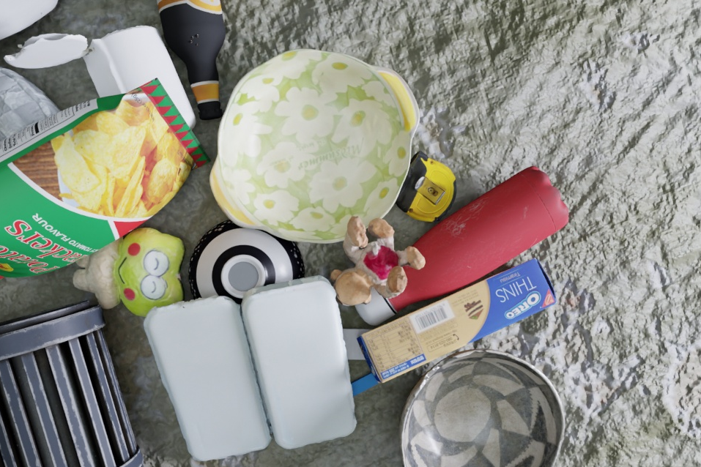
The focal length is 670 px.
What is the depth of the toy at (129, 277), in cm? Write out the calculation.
Edge pixels: (73, 276), (180, 276)
True size across the view ≈ 11.0 cm
Size in pixels = 180 − 73 = 107 px
Depth = focal length × true size / size in pixels = 670 × 11.0 / 107 = 68.9 cm
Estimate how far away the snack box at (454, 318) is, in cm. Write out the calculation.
Edge pixels: (353, 383), (553, 294)
True size across the view ≈ 23.3 cm
Size in pixels = √((553 − 353)² + (383 − 294)²) = 219 px
Depth = focal length × true size / size in pixels = 670 × 23.3 / 219 = 71.3 cm
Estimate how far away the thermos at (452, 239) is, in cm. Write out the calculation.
Edge pixels: (358, 313), (557, 189)
True size across the view ≈ 24.6 cm
Size in pixels = √((557 − 358)² + (313 − 189)²) = 234 px
Depth = focal length × true size / size in pixels = 670 × 24.6 / 234 = 70.4 cm
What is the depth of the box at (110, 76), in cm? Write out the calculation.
Edge pixels: (4, 56), (195, 122)
True size across the view ≈ 18.6 cm
Size in pixels = √((195 − 4)² + (122 − 56)²) = 202 px
Depth = focal length × true size / size in pixels = 670 × 18.6 / 202 = 61.7 cm
